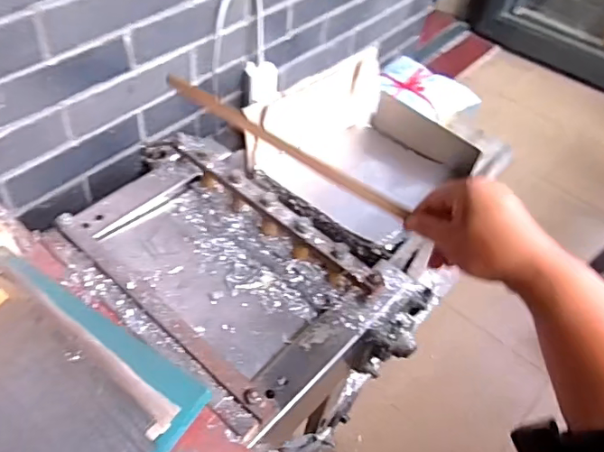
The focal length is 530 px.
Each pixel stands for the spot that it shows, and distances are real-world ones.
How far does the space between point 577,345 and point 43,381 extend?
14.26 inches

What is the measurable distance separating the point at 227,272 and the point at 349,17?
2.598 feet

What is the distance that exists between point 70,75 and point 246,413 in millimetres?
509

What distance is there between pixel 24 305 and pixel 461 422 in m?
0.856

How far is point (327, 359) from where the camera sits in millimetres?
486

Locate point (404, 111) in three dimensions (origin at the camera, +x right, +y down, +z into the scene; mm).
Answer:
(147, -164, 790)

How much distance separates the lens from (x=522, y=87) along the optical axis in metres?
1.869

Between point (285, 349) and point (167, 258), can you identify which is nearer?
point (285, 349)

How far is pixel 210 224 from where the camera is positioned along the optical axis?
592 millimetres

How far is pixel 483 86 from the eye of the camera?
6.404 ft

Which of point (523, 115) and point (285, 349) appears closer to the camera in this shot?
point (285, 349)

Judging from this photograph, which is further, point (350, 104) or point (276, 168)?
point (350, 104)

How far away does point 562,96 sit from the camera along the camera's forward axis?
1.784 meters

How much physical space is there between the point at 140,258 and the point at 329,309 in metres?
0.200

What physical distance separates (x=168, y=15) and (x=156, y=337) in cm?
50.3

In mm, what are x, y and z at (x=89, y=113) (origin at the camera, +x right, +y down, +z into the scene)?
(-302, -158, 752)

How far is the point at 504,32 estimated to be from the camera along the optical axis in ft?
6.477

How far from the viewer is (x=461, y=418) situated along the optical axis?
101.5cm

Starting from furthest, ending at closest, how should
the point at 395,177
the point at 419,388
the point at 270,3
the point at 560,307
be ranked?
the point at 419,388 > the point at 270,3 > the point at 395,177 > the point at 560,307

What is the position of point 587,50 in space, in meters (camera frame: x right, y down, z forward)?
(0.975, -0.598, 1.910)

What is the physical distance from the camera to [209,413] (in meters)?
0.426

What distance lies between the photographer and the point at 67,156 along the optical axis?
0.763m

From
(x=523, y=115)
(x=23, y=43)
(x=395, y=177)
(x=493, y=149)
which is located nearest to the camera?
(x=23, y=43)
